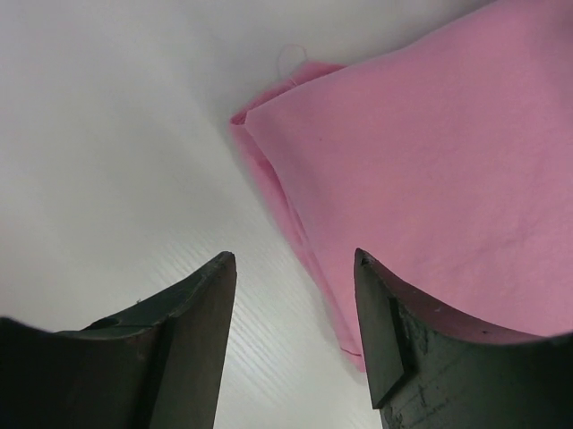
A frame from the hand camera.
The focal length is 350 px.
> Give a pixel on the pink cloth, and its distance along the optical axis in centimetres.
(x=430, y=161), 21.4 centimetres
